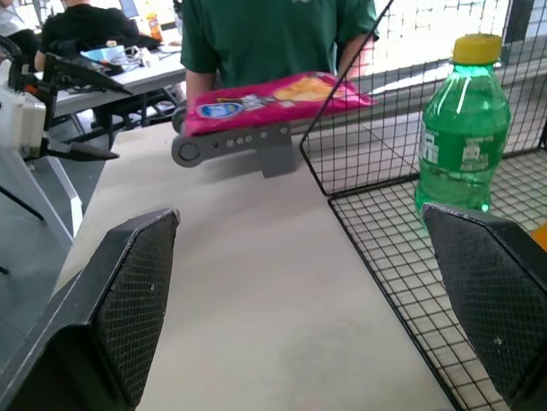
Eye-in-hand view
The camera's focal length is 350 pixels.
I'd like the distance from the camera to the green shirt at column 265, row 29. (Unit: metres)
About 0.855m.
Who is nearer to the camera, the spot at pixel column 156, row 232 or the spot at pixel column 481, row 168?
The spot at pixel column 156, row 232.
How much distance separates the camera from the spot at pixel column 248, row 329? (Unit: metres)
About 0.272m.
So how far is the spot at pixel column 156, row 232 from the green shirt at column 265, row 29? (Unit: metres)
About 0.887m.
